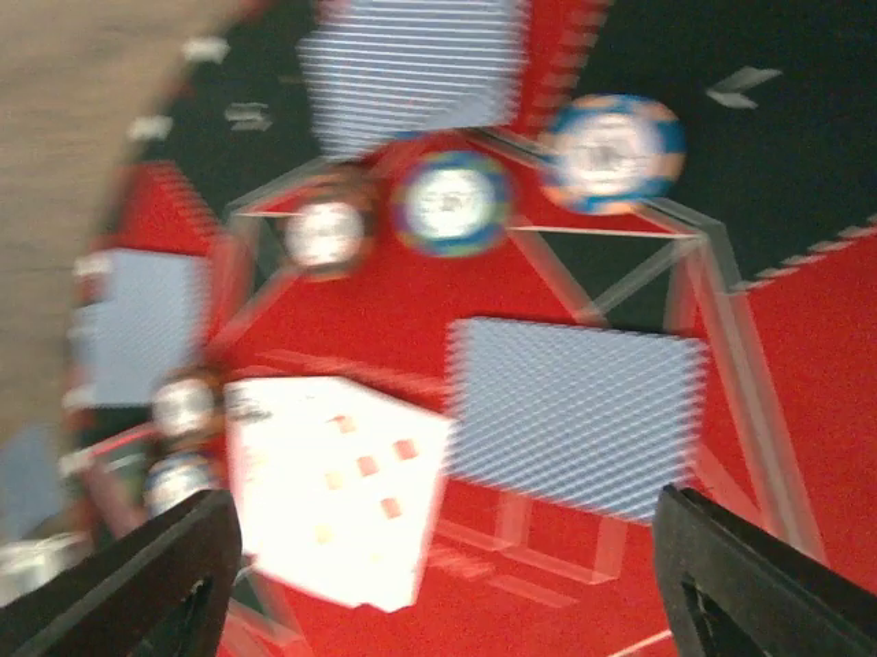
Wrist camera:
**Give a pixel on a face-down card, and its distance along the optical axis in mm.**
(576,411), 189 mm

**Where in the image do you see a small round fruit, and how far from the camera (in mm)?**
I don't see any small round fruit in this image.

